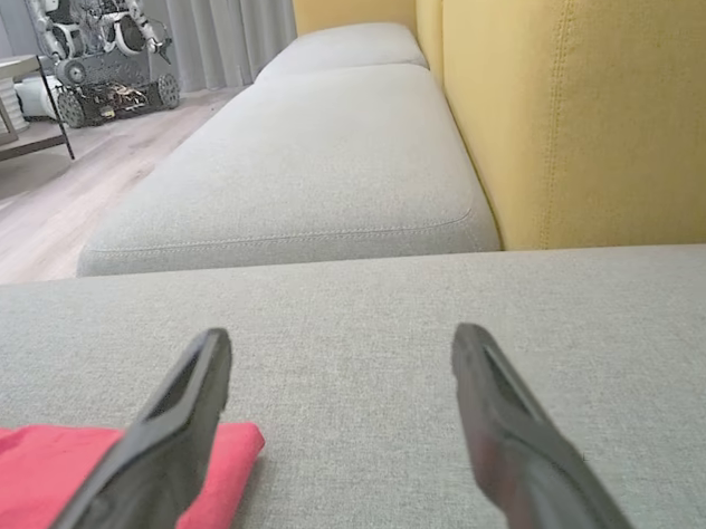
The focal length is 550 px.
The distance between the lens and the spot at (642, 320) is 14.8 in.
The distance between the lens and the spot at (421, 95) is 47.4 in.
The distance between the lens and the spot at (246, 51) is 145.6 in.
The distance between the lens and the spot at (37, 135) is 122.1 in.
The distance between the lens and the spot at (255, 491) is 10.8 in.
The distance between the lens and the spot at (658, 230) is 22.7 in.
